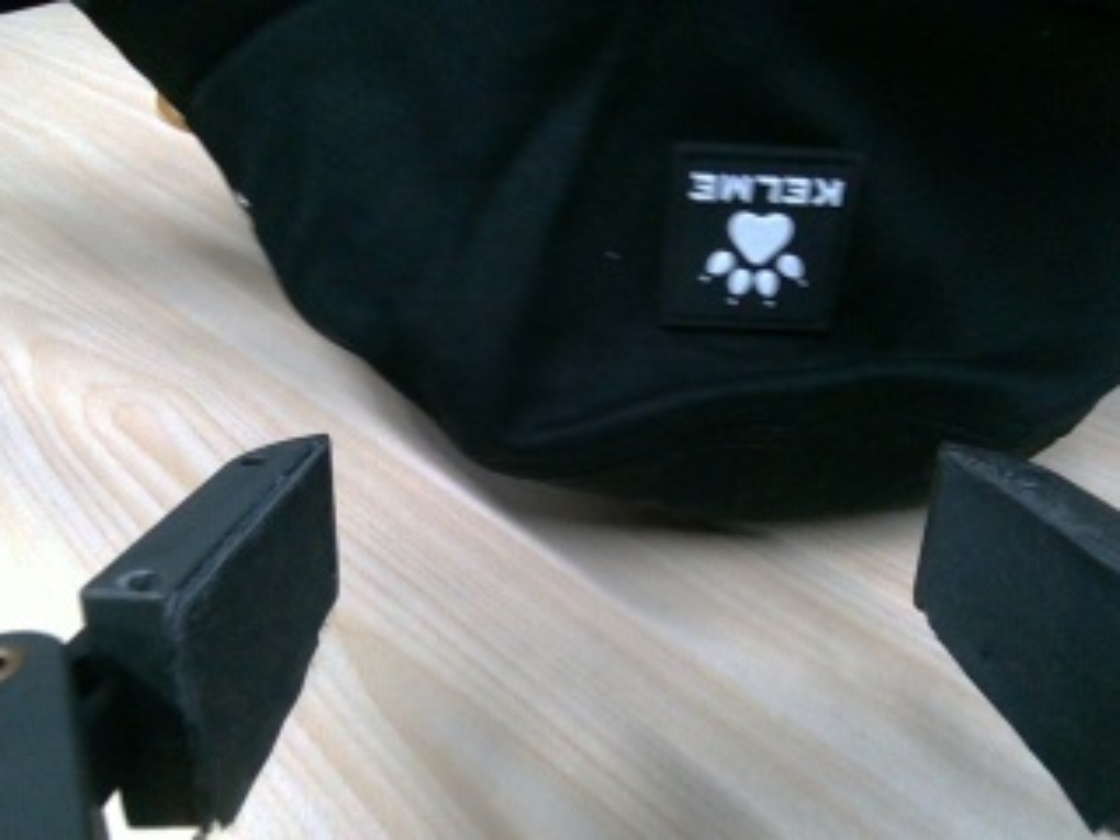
the small black tag real width:
0.030 m
depth of the small black tag:
0.128 m
